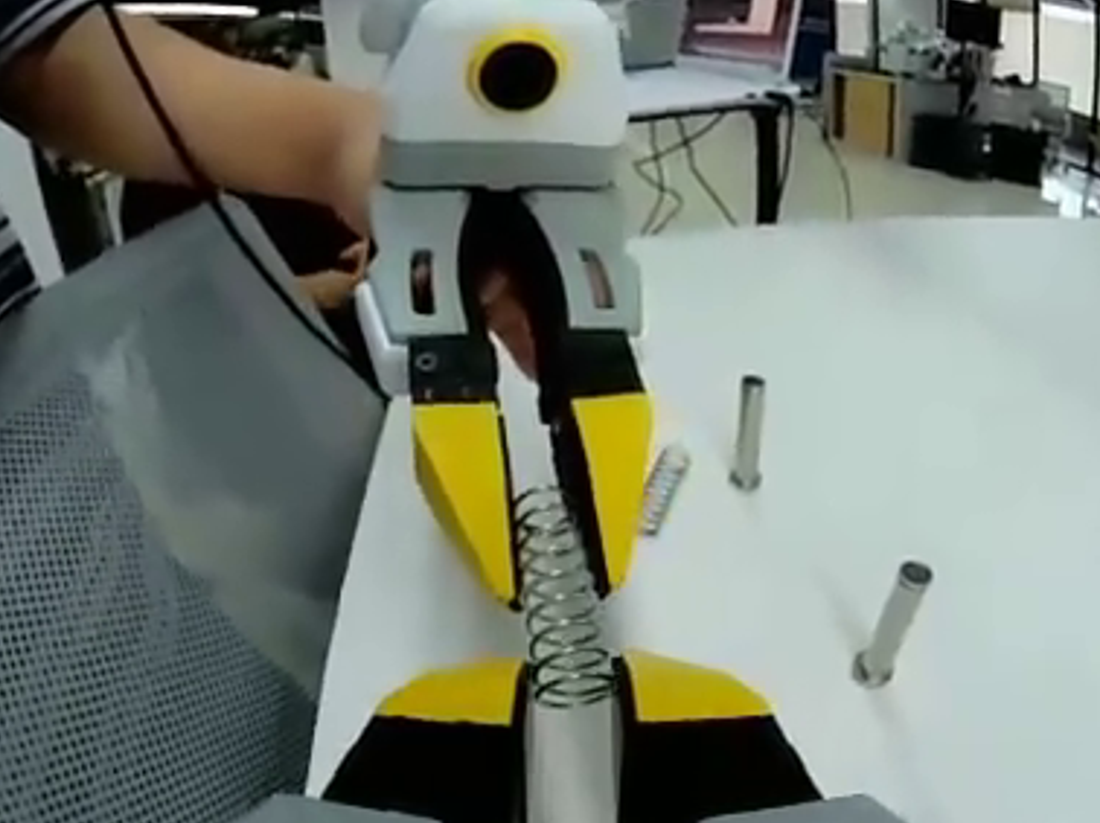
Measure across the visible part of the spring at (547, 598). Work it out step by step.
Actual size ≈ 1.6 cm
Edges: (521, 601), (594, 594)
Size in the image = sqrt((594 - 521)^2 + (601 - 594)^2) = 73 px
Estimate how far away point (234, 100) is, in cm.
23.8
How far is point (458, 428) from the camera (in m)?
0.148
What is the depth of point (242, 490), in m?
0.280
